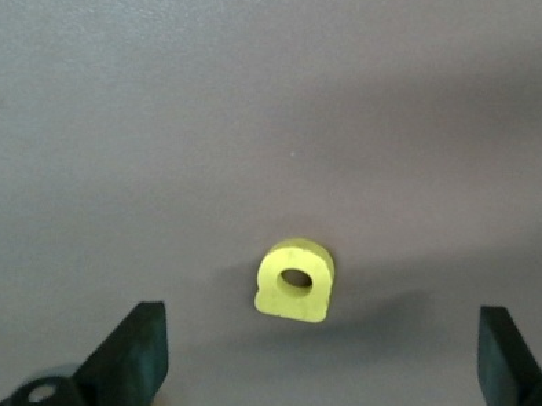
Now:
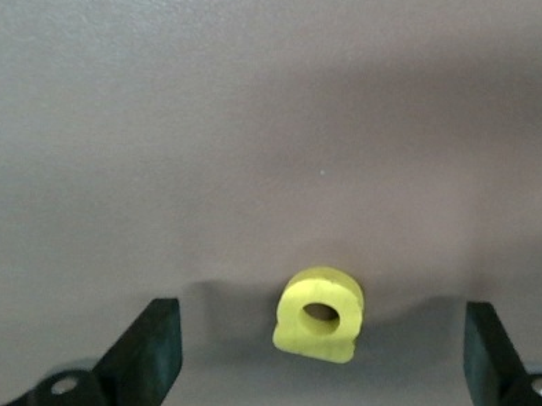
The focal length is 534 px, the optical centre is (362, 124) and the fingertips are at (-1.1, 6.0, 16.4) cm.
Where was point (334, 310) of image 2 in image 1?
[307, 275]
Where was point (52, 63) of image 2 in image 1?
[56, 68]
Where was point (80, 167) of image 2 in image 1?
[83, 157]
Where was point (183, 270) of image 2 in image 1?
[175, 246]
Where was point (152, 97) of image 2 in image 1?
[143, 94]
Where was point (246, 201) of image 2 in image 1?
[229, 182]
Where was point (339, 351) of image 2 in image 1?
[313, 311]
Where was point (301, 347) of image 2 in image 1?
[280, 309]
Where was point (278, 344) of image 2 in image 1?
[259, 307]
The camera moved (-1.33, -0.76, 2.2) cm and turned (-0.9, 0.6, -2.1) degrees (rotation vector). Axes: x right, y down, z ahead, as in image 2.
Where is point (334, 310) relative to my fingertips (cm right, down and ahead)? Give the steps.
Match in image 1: (307, 275)
Lens distortion: small
Without the rotation = (307, 275) rotated by (0.9, -0.6, 2.1) degrees = (296, 264)
Parallax in y = 264 - 310 = -46 px
Pixels from centre = 264 - 124 = 140 px
Depth = (focal length * move down - pixels from centre * move ahead) / parallax = (534 * (-0.76) - 140 * 2.2) / (-46) = (-405.84 - 308) / (-46) = -713.84 / (-46) = 15.5 cm
Right of the camera = (x - centre x) * depth / focal length = (334 - 362) * 15.5 / 534 = -0.8 cm
Down from the camera = (y - centre y) * depth / focal length = (310 - 124) * 15.5 / 534 = 5.4 cm
Offset = (right, down, depth) - fingertips = (-0.8, 5.4, 15.5) - (-1.1, 6.0, 16.4) = (0.3, -0.6, -0.9) cm
Would the fingertips close on that exact spot? yes
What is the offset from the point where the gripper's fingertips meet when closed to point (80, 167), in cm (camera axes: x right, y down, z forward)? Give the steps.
Match in image 1: (83, 157)
Lens distortion: small
Without the rotation = (83, 157) rotated by (0.9, -0.6, 2.1) degrees = (75, 138)
Parallax in y = 138 - 167 = -29 px
Pixels from centre = 138 - 124 = 14 px
Depth = (focal length * move down - pixels from centre * move ahead) / parallax = (534 * (-0.76) - 14 * 2.2) / (-29) = (-405.84 - 30.8) / (-29) = -436.64 / (-29) = 15.1 cm
Right of the camera = (x - centre x) * depth / focal length = (80 - 362) * 15.1 / 534 = -8.0 cm
Down from the camera = (y - centre y) * depth / focal length = (167 - 124) * 15.1 / 534 = 1.2 cm
Offset = (right, down, depth) - fingertips = (-8.0, 1.2, 15.1) - (-1.1, 6.0, 16.4) = (-6.9, -4.8, -1.3) cm
Would the fingertips close on that exact spot? no
